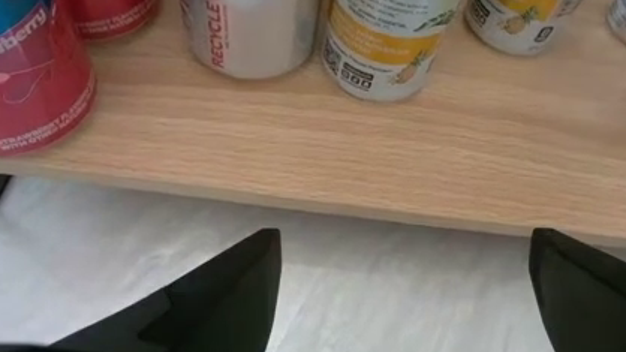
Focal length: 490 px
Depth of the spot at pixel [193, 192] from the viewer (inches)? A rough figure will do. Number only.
8
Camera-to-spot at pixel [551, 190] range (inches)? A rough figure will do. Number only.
9
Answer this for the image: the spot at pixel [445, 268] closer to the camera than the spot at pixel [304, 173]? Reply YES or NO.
NO
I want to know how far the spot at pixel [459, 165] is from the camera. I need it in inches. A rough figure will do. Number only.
9
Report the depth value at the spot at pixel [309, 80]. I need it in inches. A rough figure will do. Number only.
10
